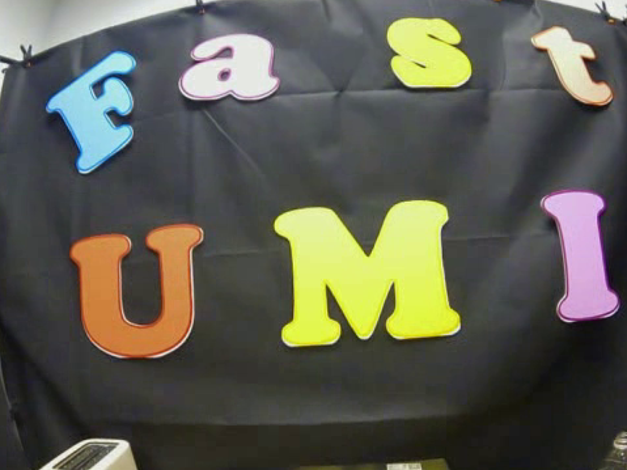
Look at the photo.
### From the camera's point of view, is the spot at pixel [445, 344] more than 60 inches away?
no

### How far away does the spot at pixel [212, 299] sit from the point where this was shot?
28.1 inches

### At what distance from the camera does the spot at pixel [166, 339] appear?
27.6 inches

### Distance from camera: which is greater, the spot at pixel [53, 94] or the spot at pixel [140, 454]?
the spot at pixel [53, 94]

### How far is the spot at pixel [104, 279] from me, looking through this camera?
28.9 inches

